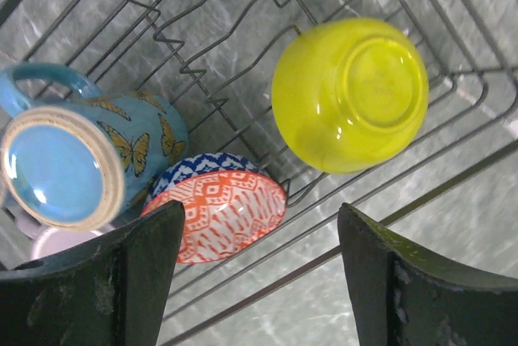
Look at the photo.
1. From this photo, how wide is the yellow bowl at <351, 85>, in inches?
4.0 in
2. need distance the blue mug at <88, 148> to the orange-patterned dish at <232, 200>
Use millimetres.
98 mm
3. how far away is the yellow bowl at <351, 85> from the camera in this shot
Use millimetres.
191 mm
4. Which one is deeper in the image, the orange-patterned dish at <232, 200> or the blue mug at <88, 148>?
the orange-patterned dish
